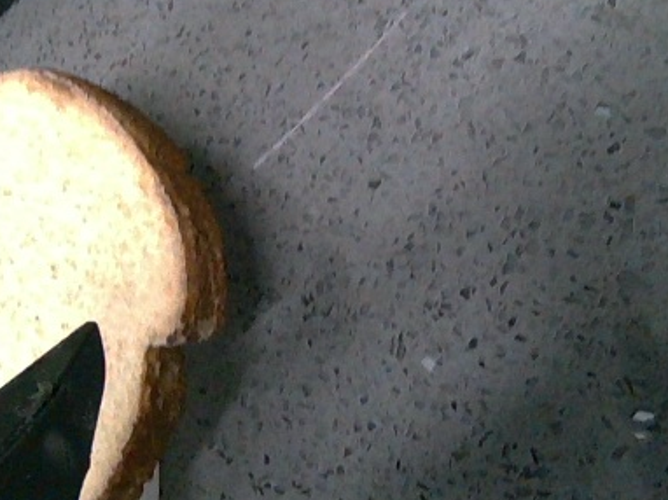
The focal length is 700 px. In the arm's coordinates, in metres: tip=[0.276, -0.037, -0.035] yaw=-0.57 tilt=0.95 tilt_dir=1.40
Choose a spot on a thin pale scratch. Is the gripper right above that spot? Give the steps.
Thin pale scratch: at (397, 20)
Going straight down, the gripper lands at: (474, 364)
Error right in the picture: about -0.014 m
Error up in the picture: about 0.083 m
Picture right, in the arm's axes = (cos(yaw), sin(yaw)) = (cos(-0.57), sin(-0.57)) = (0.842, -0.540)
Picture up, in the arm's axes = (-sin(yaw), cos(yaw)) = (0.540, 0.842)
Move = error right * picture right + error up * picture up = -0.014 * (0.842, -0.540) + 0.083 * (0.540, 0.842) = (0.033, 0.077) m
Target = tip + move = (0.276, -0.037) + (0.033, 0.077) = (0.309, 0.040) m
Distance to move = sqrt(0.033^2 + 0.077^2) = 0.084 m
Lined up (within 0.02 m)? 0.084 >= 0.02, so no
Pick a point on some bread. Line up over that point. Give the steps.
Bread: at (63, 219)
Going straight down, the gripper lands at: (474, 364)
Error right in the picture: about -0.079 m
Error up in the picture: about 0.030 m
Picture right, in the arm's axes = (cos(yaw), sin(yaw)) = (cos(-0.57), sin(-0.57)) = (0.842, -0.540)
Picture up, in the arm's axes = (-sin(yaw), cos(yaw)) = (0.540, 0.842)
Move = error right * picture right + error up * picture up = -0.079 * (0.842, -0.540) + 0.030 * (0.540, 0.842) = (-0.050, 0.068) m
Target = tip + move = (0.276, -0.037) + (-0.050, 0.068) = (0.226, 0.031) m
Distance to move = sqrt((-0.050)^2 + 0.068^2) = 0.084 m
Lined up already (within 0.02 m)? 0.084 >= 0.02, so no
